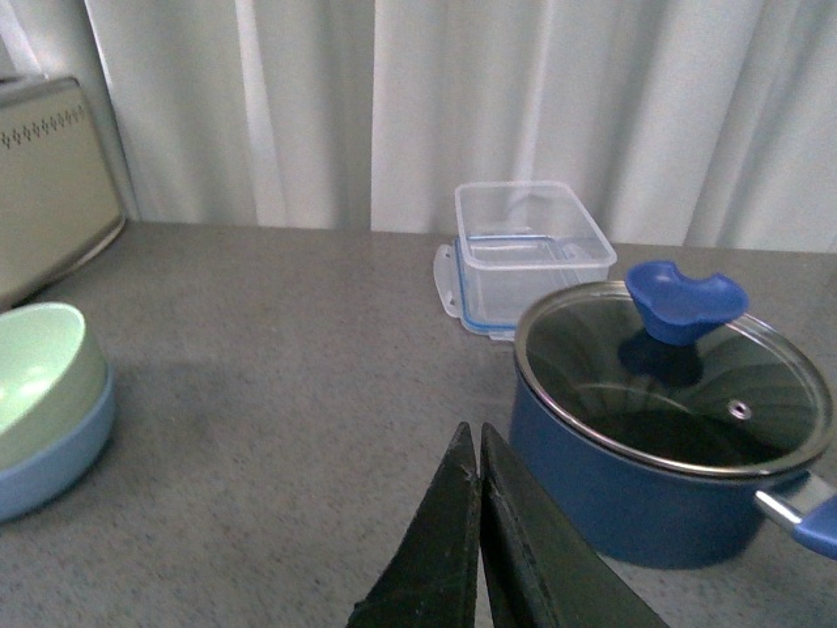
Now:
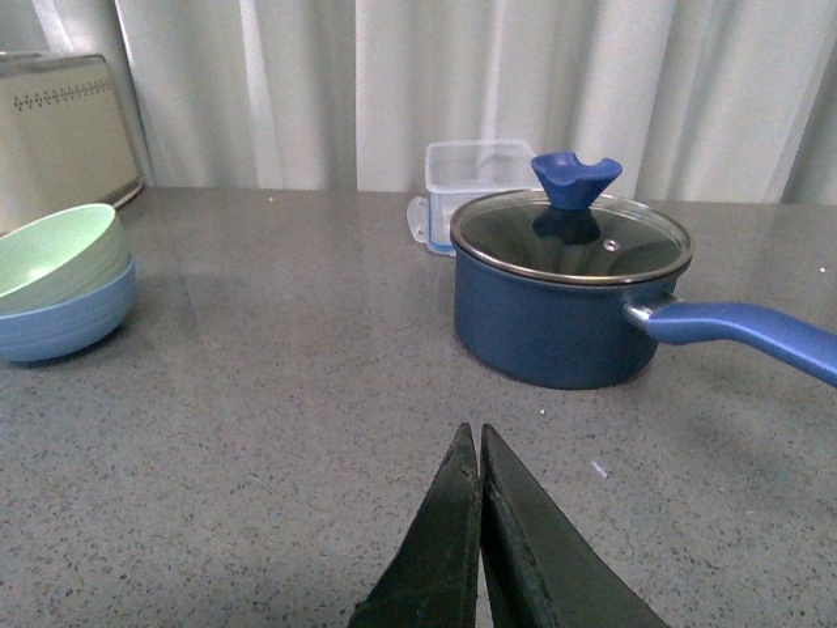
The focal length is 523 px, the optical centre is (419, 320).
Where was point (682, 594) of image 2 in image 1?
out of view
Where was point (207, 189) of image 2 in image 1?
[199, 226]
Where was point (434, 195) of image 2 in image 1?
[473, 269]
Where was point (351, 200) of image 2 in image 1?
[365, 246]
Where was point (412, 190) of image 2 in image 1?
[435, 231]
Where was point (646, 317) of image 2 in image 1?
[791, 518]
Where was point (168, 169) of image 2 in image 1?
[154, 202]
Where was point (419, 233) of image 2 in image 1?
[451, 304]
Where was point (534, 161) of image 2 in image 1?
[629, 282]
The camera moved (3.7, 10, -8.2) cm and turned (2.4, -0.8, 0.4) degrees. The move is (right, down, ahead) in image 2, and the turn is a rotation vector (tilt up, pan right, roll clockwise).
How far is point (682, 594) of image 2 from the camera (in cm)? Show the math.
Same point in image 1: out of view, so can't triangulate
Estimated depth ≈ 23.0 cm
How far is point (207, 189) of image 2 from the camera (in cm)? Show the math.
Same point in image 1: (199, 226)
Lens distortion: small
With the camera's turn undone = (199, 226) rotated by (-2.4, 0.8, -0.4) degrees = (208, 250)
Shift in y = 250 - 189 = 61 px
Pixels from centre = 250 - 320 = -70 px
Depth = (focal length × move down - pixels from centre × move ahead) / shift = (523 × 10 - (-70) × (-8.2)) / 61 = (5230 - 574) / 61 = 4656 / 61 = 76.3 cm
